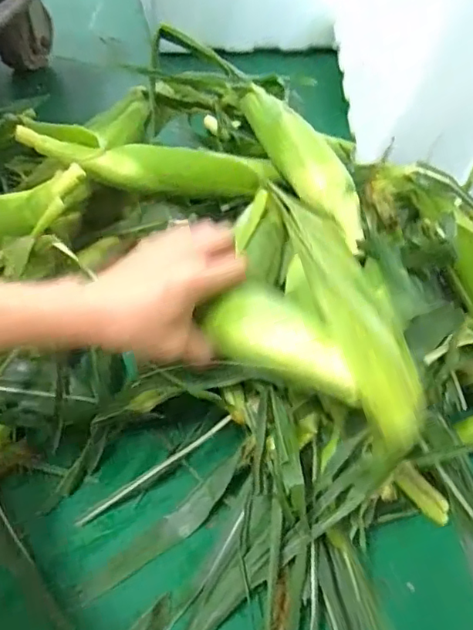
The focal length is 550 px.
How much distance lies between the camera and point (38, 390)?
1.793 ft

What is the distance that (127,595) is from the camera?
1.520 feet

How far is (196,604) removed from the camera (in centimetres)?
45.7

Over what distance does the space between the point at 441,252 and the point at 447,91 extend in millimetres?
337

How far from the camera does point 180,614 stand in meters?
0.453

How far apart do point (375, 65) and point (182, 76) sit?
774 mm

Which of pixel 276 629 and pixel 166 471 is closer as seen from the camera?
pixel 276 629

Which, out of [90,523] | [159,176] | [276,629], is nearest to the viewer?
[276,629]

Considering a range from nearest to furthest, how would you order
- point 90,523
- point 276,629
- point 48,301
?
point 48,301 < point 276,629 < point 90,523

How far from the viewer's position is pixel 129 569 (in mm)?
477

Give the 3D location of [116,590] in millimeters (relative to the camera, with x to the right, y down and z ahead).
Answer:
(-102, 236, 466)

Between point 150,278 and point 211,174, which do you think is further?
point 211,174

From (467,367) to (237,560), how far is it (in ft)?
1.126

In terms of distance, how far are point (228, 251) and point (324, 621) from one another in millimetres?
320

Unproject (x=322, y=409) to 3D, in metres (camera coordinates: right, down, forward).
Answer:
(0.081, 0.090, 0.519)

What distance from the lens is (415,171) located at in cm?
52.5

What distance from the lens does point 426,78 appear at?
2.321ft

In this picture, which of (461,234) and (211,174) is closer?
(461,234)

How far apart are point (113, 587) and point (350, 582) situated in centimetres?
20.8

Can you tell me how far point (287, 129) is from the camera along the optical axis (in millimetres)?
634

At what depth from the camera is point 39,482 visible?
52.1 cm

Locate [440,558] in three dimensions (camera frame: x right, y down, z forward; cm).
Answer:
(18.9, 22.6, 50.1)

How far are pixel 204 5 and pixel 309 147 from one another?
980 mm
